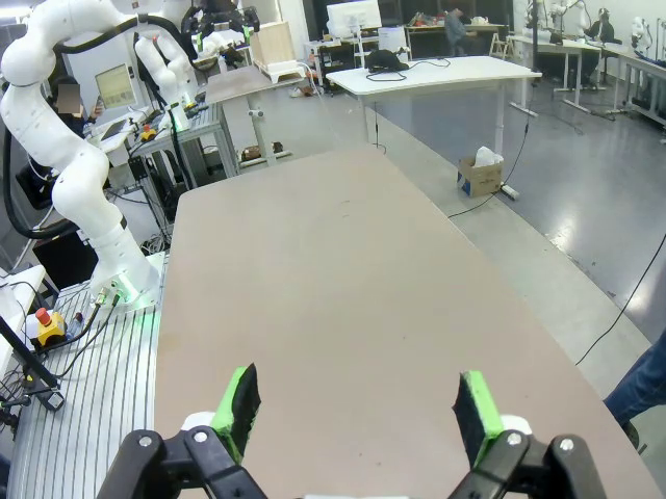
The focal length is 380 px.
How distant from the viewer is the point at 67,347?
31.93 inches

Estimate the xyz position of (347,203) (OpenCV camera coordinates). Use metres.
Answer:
(0.036, -0.132, 0.863)

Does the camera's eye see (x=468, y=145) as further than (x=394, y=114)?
No

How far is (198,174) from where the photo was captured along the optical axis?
288.3cm

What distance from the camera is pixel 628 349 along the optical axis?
1319mm

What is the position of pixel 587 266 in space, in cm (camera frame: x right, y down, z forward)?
(144.4, 3.6, 176.9)

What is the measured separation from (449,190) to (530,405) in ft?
7.723

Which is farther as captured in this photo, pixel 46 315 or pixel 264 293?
pixel 46 315

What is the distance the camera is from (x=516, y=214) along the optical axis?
224.7 cm

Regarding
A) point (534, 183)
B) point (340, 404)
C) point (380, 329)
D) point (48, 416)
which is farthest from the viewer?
point (534, 183)

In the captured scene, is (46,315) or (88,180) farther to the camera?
(46,315)

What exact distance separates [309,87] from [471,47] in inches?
110.46

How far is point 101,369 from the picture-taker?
2.466 ft

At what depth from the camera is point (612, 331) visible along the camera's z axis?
1.419 metres

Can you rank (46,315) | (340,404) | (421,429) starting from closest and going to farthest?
1. (421,429)
2. (340,404)
3. (46,315)

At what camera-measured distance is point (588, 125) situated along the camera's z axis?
3293 mm

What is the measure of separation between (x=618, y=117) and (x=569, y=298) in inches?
141.25

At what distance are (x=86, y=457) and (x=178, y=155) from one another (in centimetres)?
214.0

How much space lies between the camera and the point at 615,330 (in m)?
1.420

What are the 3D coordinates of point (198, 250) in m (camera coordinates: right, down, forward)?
(-0.301, -0.023, 0.812)

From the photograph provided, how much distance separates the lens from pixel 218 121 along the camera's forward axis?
2290 mm

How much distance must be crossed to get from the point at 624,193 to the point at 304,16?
5225mm

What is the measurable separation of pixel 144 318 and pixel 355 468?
70.1cm
